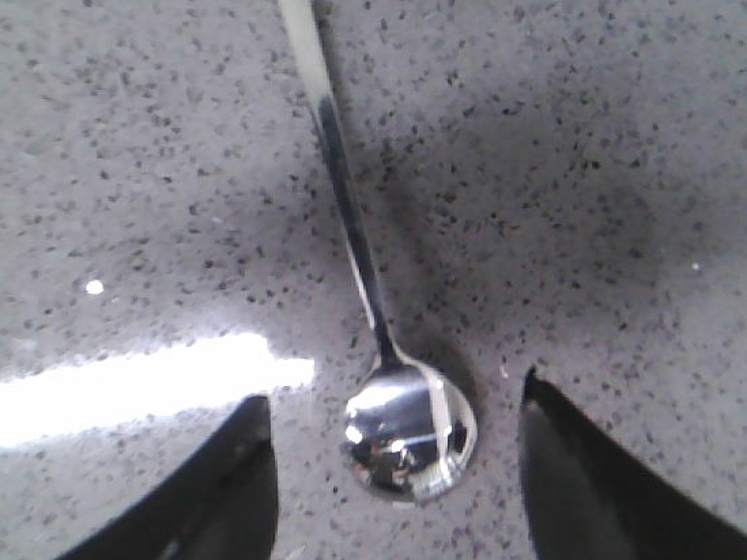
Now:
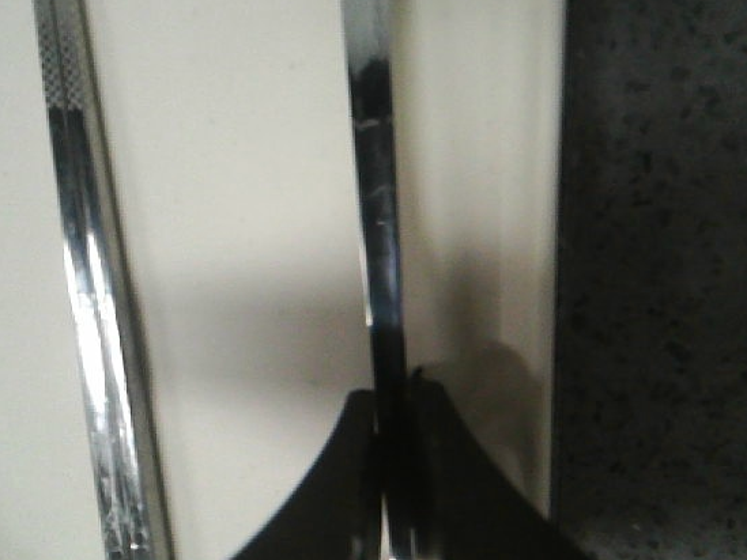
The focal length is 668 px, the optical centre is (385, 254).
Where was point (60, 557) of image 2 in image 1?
out of view
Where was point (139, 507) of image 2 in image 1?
out of view
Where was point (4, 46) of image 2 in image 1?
out of view
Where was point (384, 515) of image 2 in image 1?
on the gripper
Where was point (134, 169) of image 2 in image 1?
out of view
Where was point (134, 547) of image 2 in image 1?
out of view
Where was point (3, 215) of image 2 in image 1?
out of view
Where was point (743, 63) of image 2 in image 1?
out of view
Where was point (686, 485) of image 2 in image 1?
out of view
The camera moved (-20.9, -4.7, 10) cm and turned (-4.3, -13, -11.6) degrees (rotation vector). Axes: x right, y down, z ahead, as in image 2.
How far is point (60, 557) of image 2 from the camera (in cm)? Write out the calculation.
In image 1: out of view, so can't triangulate
Estimated depth ≈ 15.1 cm
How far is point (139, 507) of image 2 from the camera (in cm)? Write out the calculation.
In image 1: out of view, so can't triangulate
Estimated depth ≈ 14.4 cm
